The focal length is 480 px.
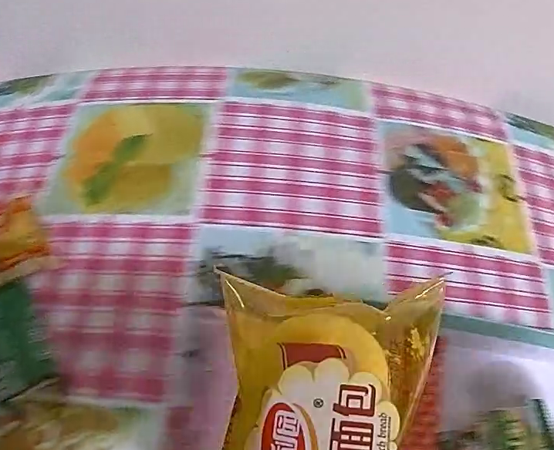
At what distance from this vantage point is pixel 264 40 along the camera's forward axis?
0.393 meters

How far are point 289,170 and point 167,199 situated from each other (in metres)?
0.088

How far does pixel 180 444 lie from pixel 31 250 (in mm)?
150

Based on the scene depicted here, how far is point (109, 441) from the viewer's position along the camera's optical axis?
0.219 m

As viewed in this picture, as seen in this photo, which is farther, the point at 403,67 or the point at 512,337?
the point at 403,67

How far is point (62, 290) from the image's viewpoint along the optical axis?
276 millimetres

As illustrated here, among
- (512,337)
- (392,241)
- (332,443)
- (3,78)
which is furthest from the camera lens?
(3,78)

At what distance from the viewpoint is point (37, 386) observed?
9.25 inches

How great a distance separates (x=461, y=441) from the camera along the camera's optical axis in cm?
20.8

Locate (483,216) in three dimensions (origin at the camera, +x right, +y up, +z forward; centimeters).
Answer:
(15.3, 1.3, 33.3)

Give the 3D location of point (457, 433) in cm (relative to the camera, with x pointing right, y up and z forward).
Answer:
(9.7, -10.7, 22.0)

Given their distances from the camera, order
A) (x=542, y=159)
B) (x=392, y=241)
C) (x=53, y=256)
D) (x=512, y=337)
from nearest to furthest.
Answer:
(x=512, y=337) < (x=53, y=256) < (x=392, y=241) < (x=542, y=159)

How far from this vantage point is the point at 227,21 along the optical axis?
1.249ft

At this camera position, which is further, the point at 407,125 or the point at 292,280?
the point at 407,125

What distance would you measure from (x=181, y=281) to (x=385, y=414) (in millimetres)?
207

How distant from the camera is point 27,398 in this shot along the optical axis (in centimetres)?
23.1

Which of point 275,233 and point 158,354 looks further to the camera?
point 275,233

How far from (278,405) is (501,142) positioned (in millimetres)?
368

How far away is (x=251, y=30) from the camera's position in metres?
0.386

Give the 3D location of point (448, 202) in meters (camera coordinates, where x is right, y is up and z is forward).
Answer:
(0.126, 0.021, 0.337)

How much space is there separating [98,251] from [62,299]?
0.039 metres

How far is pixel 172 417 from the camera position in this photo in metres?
0.230

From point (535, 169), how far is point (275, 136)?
8.80 inches
